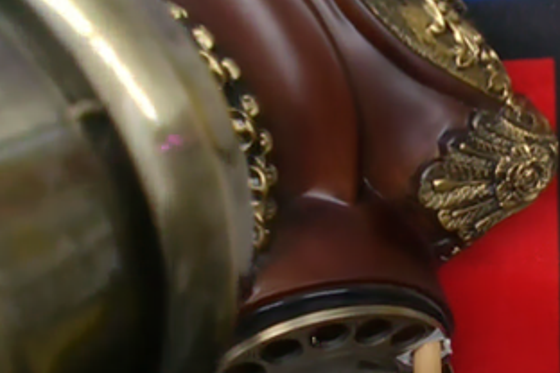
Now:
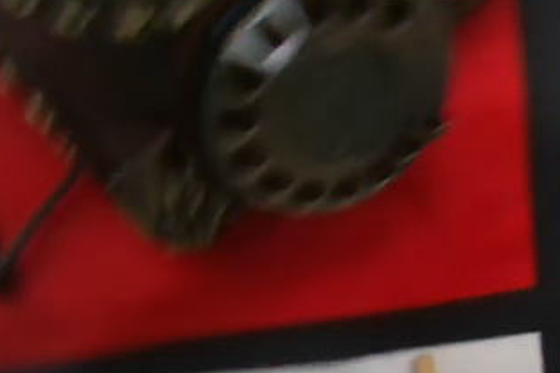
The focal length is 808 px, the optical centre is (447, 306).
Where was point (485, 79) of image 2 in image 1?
[526, 267]
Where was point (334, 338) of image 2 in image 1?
out of view
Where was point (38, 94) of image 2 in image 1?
hidden
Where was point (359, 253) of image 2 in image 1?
out of view
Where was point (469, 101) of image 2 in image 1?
[507, 284]
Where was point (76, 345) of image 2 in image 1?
out of view
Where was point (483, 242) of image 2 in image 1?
out of view
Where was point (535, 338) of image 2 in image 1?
out of view
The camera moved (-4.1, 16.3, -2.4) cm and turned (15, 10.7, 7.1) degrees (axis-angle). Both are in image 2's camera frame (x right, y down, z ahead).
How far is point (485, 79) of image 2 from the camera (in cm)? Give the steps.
In image 1: (526, 267)
Lens distortion: small
With the camera's turn undone = (526, 267) rotated by (-15, -10.7, -7.1) degrees = (382, 481)
Disparity in y = 481 − 79 = 402 px
Pixels from centre = 481 − 306 = 175 px
Depth = (focal length × move down − pixels from centre × move ahead) ÷ disparity = (808 × 16.3 − 175 × (-2.4)) ÷ 402 = (13170.4 − (-420)) ÷ 402 = 13590.4 ÷ 402 = 33.8 cm
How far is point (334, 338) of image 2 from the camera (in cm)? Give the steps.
In image 1: out of view, so can't triangulate
Estimated depth ≈ 35.7 cm
